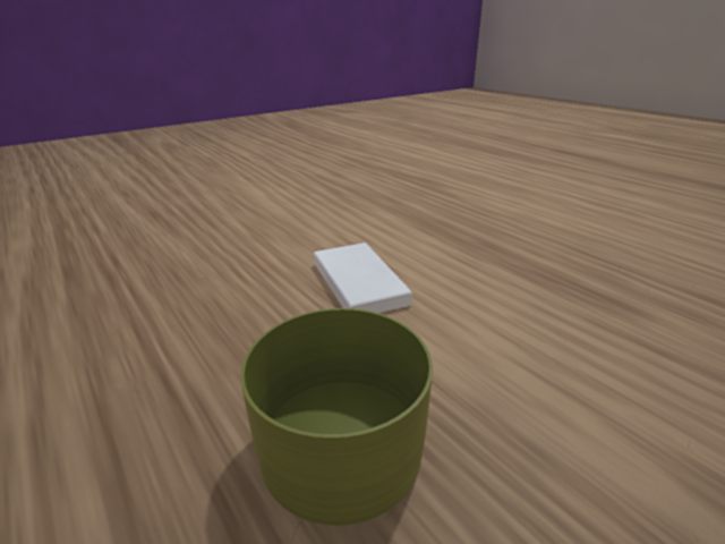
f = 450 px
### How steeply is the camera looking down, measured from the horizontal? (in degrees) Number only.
29

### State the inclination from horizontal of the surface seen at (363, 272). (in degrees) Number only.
0

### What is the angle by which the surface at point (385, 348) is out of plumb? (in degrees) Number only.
1

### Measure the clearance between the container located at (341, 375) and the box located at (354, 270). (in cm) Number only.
5.2

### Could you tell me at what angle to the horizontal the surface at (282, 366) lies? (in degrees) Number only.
89

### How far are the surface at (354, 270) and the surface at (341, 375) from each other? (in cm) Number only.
9.1

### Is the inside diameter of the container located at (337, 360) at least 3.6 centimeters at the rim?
yes

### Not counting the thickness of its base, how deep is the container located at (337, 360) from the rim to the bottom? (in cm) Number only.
3.7

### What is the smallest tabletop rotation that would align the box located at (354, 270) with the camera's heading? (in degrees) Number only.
22

